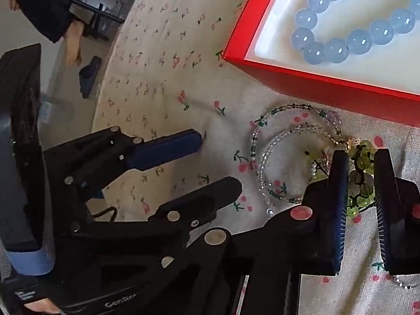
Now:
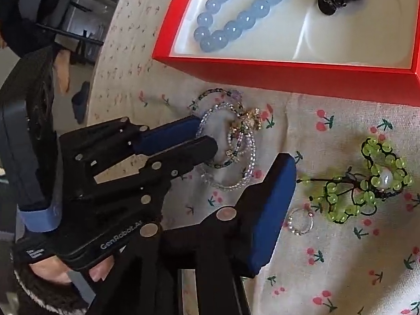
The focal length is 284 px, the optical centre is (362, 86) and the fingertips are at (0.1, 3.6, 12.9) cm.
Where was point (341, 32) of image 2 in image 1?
out of view
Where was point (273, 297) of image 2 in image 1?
out of view
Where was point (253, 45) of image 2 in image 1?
[391, 67]
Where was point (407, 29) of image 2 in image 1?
out of view
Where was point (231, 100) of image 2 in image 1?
[325, 123]
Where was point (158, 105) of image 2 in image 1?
[205, 111]
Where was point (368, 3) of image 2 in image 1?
out of view
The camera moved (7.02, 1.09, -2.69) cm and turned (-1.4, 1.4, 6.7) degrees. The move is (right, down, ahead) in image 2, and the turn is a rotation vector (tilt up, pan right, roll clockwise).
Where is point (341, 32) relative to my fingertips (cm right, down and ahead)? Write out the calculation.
Same point in image 1: out of view, so can't triangulate
Depth by eye ~ 13.8 cm
Right of the camera = (x - centre x) * depth / focal length = (341 - 362) * 13.8 / 284 = -1.0 cm
Down from the camera = (y - centre y) * depth / focal length = (32 - 86) * 13.8 / 284 = -2.6 cm
Offset = (right, down, depth) - fingertips = (-1.0, -2.6, 13.8) - (0.1, 3.6, 12.9) = (-1.1, -6.2, 0.9) cm
Would the fingertips close on that exact spot? no
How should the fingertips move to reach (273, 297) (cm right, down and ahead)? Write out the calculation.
Same point in image 1: out of view, so can't triangulate
Depth by eye ~ 13.9 cm
Right of the camera ~ -5.7 cm
Down from the camera ~ 13.6 cm
Offset = (right, down, depth) - fingertips = (-5.7, 13.6, 13.9) - (0.1, 3.6, 12.9) = (-5.8, 10.0, 1.0) cm
Would the fingertips close on that exact spot? no
